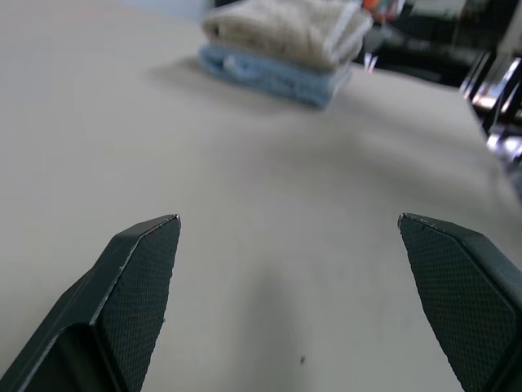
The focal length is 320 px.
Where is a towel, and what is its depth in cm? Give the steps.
Position in the image: (285, 28)
Endpoints: (206, 35), (363, 35)
Span in pixels = 363 - 206 = 157 px
Real span: about 16.8 cm
Distance from the camera = focal length * real span / span in pixels = 320 * 16.8 / 157 = 34.2 cm
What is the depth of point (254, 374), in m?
0.106
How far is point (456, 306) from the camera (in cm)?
7.3
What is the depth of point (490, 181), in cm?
27.6
